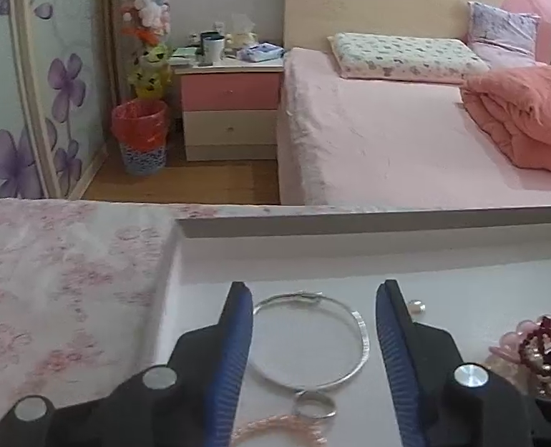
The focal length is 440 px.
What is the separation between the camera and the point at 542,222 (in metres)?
0.30

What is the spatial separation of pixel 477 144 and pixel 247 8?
1331 mm

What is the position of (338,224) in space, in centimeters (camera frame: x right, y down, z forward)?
(4.1, 0.1, 28.7)

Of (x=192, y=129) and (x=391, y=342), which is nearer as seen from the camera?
(x=391, y=342)

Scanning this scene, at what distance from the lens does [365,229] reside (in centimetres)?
28.9

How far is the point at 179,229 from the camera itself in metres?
0.28

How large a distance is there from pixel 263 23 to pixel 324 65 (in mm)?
452

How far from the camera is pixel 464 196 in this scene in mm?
968

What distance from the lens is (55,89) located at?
58.03 inches

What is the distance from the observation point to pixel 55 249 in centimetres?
30.2

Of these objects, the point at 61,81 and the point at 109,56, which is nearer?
the point at 61,81

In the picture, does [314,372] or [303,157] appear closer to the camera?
[314,372]

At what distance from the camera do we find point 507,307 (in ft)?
0.82

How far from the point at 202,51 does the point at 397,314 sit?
197.3 cm

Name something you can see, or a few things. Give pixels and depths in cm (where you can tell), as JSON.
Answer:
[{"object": "pink bed", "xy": [424, 144], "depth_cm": 118.3}, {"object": "small ring", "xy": [315, 406]}, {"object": "small pearl", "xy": [415, 308]}, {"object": "silver bangle", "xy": [317, 340]}, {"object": "nightstand", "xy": [231, 108], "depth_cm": 186.9}]

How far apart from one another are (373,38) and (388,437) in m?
1.93

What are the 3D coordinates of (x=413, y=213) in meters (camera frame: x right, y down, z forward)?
(0.093, -0.006, 0.288)

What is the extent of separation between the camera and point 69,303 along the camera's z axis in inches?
10.17
